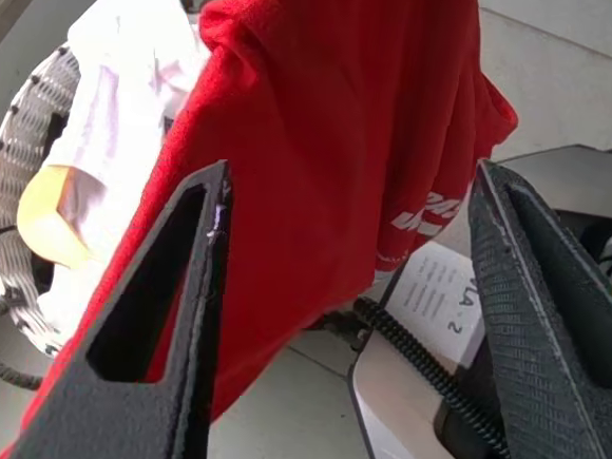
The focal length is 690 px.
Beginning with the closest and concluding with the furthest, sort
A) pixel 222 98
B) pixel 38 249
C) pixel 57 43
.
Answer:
1. pixel 222 98
2. pixel 38 249
3. pixel 57 43

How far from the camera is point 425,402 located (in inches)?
26.16

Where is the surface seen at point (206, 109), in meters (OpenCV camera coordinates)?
(-0.020, -0.024, 0.136)

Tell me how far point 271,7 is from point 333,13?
0.61 inches

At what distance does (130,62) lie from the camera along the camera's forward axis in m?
0.687

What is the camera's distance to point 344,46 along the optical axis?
0.147 meters

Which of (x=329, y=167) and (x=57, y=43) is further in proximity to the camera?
(x=57, y=43)

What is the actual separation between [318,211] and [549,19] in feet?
3.349

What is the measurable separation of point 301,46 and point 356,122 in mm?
25

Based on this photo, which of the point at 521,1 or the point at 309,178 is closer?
the point at 309,178

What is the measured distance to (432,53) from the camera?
0.165m

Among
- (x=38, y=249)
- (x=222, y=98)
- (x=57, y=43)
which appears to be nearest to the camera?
(x=222, y=98)

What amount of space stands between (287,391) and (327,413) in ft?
0.199

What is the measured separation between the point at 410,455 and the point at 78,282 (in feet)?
1.172

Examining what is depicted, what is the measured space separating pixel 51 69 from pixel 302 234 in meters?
0.636

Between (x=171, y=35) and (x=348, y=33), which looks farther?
(x=171, y=35)

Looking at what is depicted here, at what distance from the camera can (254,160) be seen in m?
0.146

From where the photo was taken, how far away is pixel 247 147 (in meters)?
0.144

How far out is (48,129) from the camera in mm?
758

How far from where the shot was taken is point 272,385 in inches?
36.97

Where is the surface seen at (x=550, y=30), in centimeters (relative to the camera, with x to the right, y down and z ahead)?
(37.6, -30.8, 105.4)

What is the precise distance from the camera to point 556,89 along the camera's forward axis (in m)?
1.023

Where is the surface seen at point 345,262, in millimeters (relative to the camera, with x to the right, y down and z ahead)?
(10, 9, 184)
